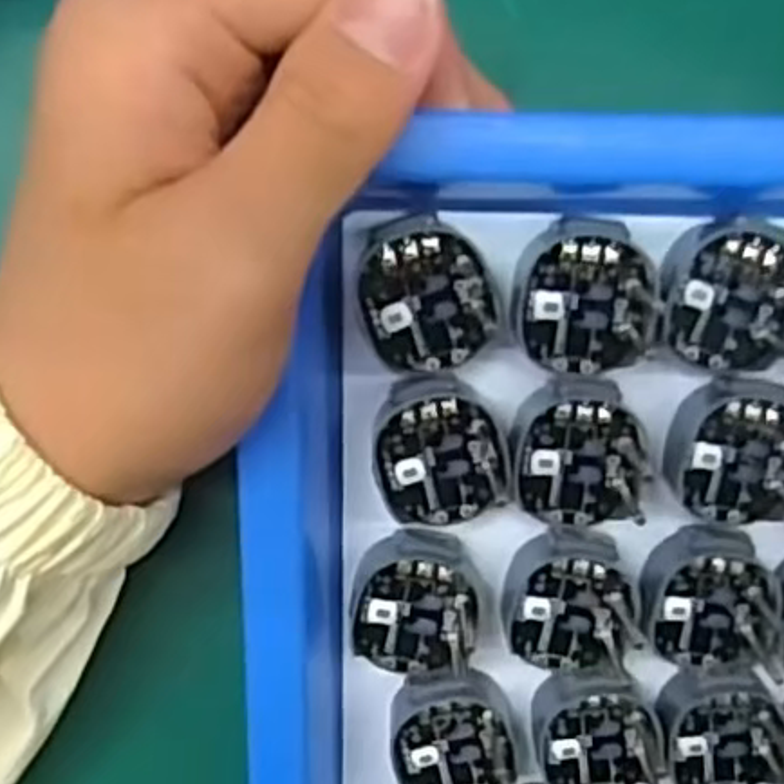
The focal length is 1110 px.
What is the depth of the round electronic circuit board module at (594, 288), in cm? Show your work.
Endpoints: (585, 220), (585, 375)
Actual size ≈ 2.9 cm
Size in pixels = 375 − 220 = 155 px
Distance from the camera = focal length × actual size / size in pixels = 1110 × 2.9 / 155 = 20.8 cm
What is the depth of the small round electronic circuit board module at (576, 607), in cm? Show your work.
Endpoints: (568, 527), (568, 670)
Actual size ≈ 2.8 cm
Size in pixels = 670 − 527 = 143 px
Distance from the camera = focal length × actual size / size in pixels = 1110 × 2.8 / 143 = 21.7 cm
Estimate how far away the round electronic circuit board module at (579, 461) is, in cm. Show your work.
Endpoints: (578, 378), (578, 527)
Actual size ≈ 2.8 cm
Size in pixels = 527 − 378 = 149 px
Distance from the camera = focal length × actual size / size in pixels = 1110 × 2.8 / 149 = 20.9 cm
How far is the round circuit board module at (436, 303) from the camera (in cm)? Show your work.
Endpoints: (427, 215), (427, 372)
Actual size ≈ 2.9 cm
Size in pixels = 372 − 215 = 157 px
Distance from the camera = focal length × actual size / size in pixels = 1110 × 2.9 / 157 = 20.5 cm
